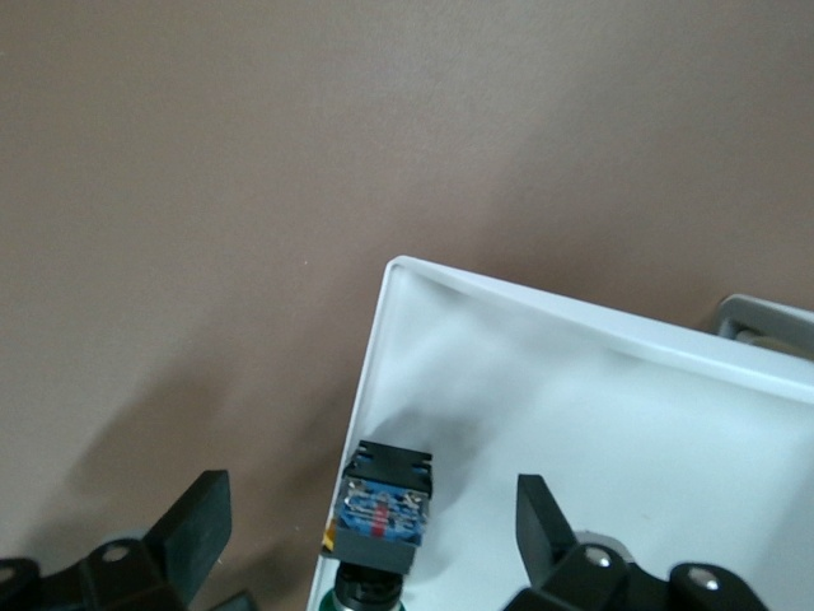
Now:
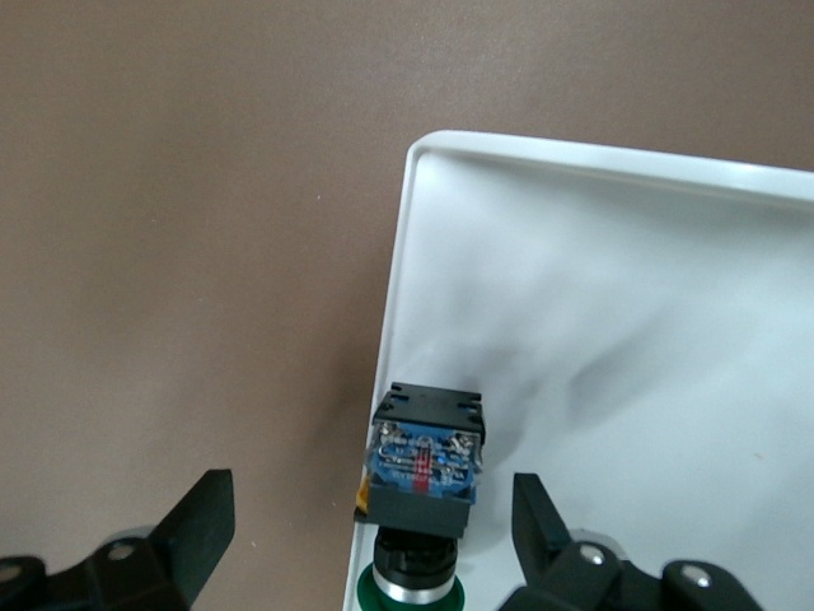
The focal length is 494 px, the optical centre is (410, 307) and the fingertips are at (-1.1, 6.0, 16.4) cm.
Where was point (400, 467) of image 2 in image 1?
[362, 516]
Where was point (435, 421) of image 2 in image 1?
[393, 481]
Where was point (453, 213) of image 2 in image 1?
[419, 313]
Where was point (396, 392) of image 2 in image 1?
[363, 450]
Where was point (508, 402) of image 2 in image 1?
[453, 463]
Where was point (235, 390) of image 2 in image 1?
[219, 419]
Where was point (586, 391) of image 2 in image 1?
[515, 459]
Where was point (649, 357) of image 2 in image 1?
[563, 437]
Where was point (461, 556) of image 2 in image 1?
[406, 587]
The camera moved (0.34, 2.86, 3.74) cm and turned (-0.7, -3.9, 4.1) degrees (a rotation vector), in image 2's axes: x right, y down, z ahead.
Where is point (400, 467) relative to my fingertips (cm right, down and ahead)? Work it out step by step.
In image 1: (362, 516)
Lens distortion: small
Without the rotation = (362, 516) rotated by (0.7, 3.9, -4.1) degrees = (411, 510)
Parallax in y = 510 - 467 = 43 px
Pixels from centre = 510 - 307 = 203 px
Depth = (focal length × move down - pixels from centre × move ahead) / parallax = (494 × 2.86 - 203 × 3.74) / 43 = (1412.84 - 759.22) / 43 = 653.62 / 43 = 15.2 cm
Right of the camera = (x - centre x) × depth / focal length = (400 - 410) × 15.2 / 494 = -0.3 cm
Down from the camera = (y - centre y) × depth / focal length = (467 - 307) × 15.2 / 494 = 4.9 cm
Offset = (right, down, depth) - fingertips = (-0.3, 4.9, 15.2) - (-1.1, 6.0, 16.4) = (0.8, -1.1, -1.2) cm
If I closed now, would that point be between the fingertips? maybe
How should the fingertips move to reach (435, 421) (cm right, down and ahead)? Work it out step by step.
In image 1: (393, 481)
Lens distortion: small
Without the rotation = (393, 481) rotated by (0.7, 3.9, -4.1) degrees = (439, 474)
Parallax in y = 474 - 421 = 53 px
Pixels from centre = 474 - 307 = 167 px
Depth = (focal length × move down - pixels from centre × move ahead) / parallax = (494 × 2.86 - 167 × 3.74) / 53 = (1412.84 - 624.58) / 53 = 788.26 / 53 = 14.9 cm
Right of the camera = (x - centre x) × depth / focal length = (435 - 410) × 14.9 / 494 = 0.8 cm
Down from the camera = (y - centre y) × depth / focal length = (421 - 307) × 14.9 / 494 = 3.4 cm
Offset = (right, down, depth) - fingertips = (0.8, 3.4, 14.9) - (-1.1, 6.0, 16.4) = (1.9, -2.6, -1.5) cm
If I closed now, would that point be between the fingertips? no
